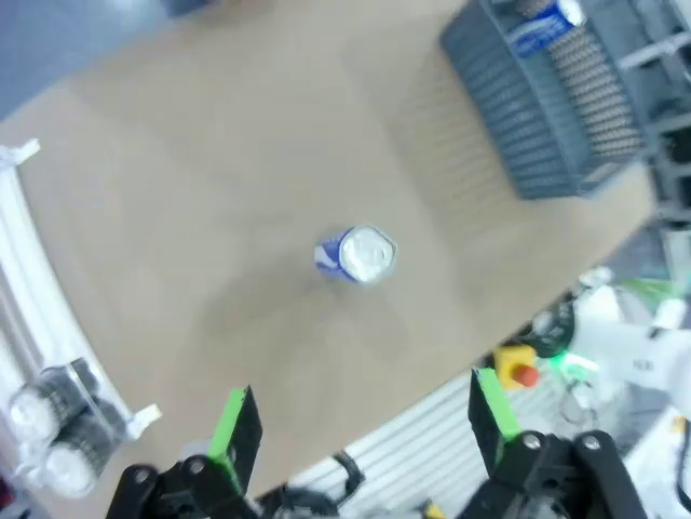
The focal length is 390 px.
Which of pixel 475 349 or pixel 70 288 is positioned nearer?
pixel 70 288

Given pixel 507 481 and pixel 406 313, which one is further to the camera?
pixel 406 313

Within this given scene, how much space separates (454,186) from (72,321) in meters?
0.503

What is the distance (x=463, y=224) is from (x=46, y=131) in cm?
55.3

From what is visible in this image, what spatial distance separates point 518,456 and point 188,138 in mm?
442

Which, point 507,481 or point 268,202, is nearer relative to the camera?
point 507,481

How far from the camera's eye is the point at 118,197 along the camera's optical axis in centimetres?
39.4

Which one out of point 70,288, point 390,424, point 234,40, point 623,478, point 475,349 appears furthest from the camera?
point 390,424

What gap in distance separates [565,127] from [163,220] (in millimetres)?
606

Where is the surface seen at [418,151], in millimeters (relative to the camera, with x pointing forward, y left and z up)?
(481, -92, 145)

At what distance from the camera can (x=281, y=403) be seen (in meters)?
0.447

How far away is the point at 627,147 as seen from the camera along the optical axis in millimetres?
475

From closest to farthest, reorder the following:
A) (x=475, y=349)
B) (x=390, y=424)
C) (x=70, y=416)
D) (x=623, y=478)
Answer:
(x=623, y=478) < (x=70, y=416) < (x=475, y=349) < (x=390, y=424)

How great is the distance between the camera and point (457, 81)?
0.492 meters

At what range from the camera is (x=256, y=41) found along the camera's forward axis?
0.426 m

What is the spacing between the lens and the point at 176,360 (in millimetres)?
415

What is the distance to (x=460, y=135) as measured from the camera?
1.626ft

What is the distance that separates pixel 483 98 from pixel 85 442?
0.600m

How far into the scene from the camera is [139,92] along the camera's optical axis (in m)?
0.394

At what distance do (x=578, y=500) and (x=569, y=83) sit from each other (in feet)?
2.152

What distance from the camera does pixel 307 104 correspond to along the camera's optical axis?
0.444 metres

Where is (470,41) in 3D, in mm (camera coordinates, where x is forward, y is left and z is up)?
(418, -155, 279)

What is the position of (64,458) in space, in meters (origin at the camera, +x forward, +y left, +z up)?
(0.248, 0.245, -0.168)
